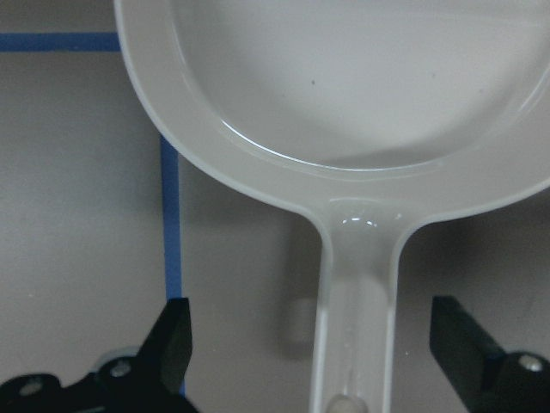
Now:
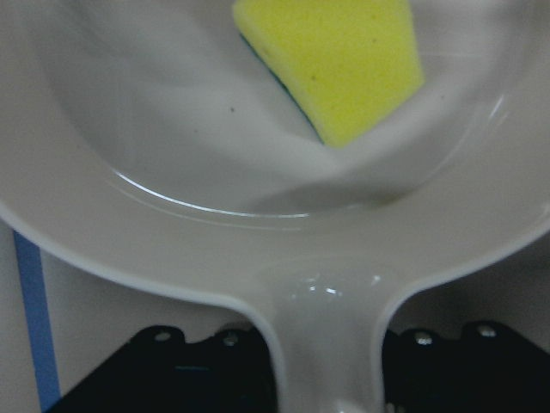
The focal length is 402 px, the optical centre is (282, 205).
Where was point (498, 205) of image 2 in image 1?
[538, 143]
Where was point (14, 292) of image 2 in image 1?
[155, 190]
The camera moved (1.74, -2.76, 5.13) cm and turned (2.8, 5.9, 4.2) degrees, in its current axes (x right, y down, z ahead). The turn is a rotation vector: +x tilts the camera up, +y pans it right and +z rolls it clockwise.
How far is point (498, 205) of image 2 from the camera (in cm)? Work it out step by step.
Same point in image 1: (538, 143)
Lens distortion: small
Corrected for the turn = (538, 143) rotated by (-2.8, -5.9, -4.2) degrees = (478, 150)
Shift in y = 150 - 205 = -55 px
Pixels from centre = 150 - 205 = -55 px
Depth = (focal length * move down - pixels from centre * move ahead) / shift = (402 * (-2.76) - (-55) * 5.13) / (-55) = (-1109.52 - (-282.15)) / (-55) = -827.37 / (-55) = 15.0 cm
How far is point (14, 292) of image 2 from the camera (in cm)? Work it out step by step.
Same point in image 1: (155, 190)
Lens distortion: small
Corrected for the turn = (155, 190) rotated by (-2.8, -5.9, -4.2) degrees = (108, 221)
Shift in x = 108 - 14 = 94 px
Pixels from centre = 108 - 282 = -174 px
Depth = (focal length * move right - pixels from centre * move ahead) / shift = (402 * 1.74 - (-174) * 5.13) / 94 = (699.48 - (-892.62)) / 94 = 1592.1 / 94 = 16.9 cm
